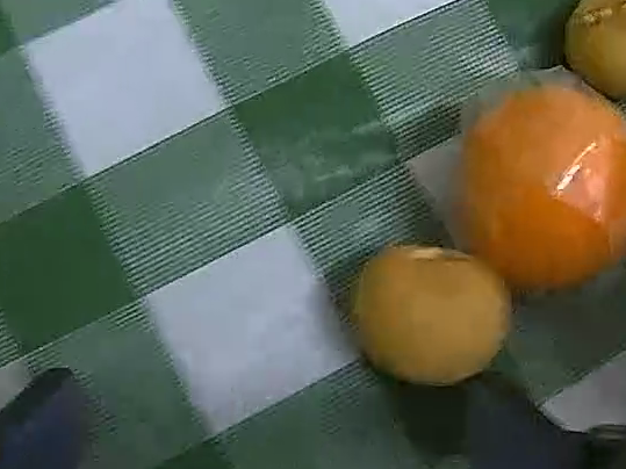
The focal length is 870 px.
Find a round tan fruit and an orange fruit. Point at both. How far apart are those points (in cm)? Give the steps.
Round tan fruit: at (429, 312), depth ≈ 14.9 cm
Orange fruit: at (551, 175), depth ≈ 14.4 cm
Offset in the image plane ≈ 3.2 cm
Depth offset = 14.9 - 14.4 = 0.5 cm
Total distance = sqrt(offset in the image plane^2 + depth offset^2) = sqrt(3.2^2 + 0.5^2) = 3.2 cm
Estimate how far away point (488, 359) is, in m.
0.154
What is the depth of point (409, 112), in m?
0.176
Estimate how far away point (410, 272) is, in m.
0.153
